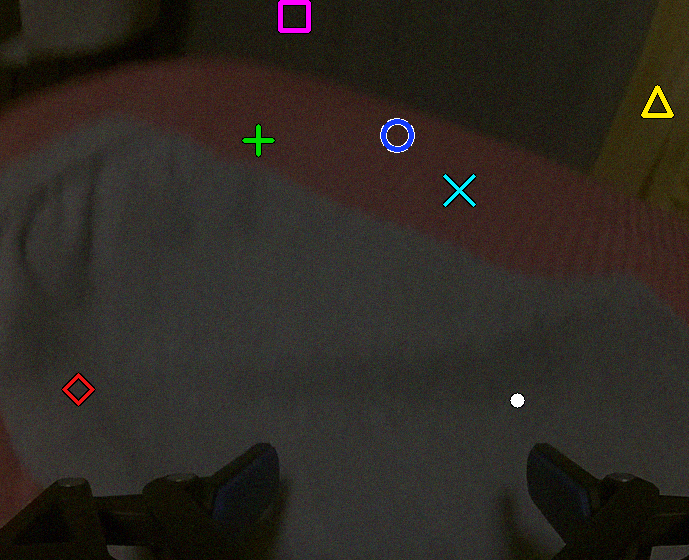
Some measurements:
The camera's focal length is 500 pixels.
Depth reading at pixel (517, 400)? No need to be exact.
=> Looks like 21 cm.
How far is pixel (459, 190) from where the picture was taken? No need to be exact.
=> It's 40 cm away.
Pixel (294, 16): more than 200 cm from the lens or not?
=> no
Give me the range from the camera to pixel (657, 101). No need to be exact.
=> The camera is 87 cm from pixel (657, 101).
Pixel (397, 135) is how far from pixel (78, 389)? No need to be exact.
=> Just about 37 cm.
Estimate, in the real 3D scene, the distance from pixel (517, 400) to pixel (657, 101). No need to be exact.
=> Straight line: 98 cm.
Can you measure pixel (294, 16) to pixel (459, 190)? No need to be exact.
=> About 100 cm.
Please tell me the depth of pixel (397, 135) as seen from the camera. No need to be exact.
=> Maybe 46 cm.
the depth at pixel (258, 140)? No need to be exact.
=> 40 cm from the camera.
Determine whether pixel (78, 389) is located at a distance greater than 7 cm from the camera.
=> yes
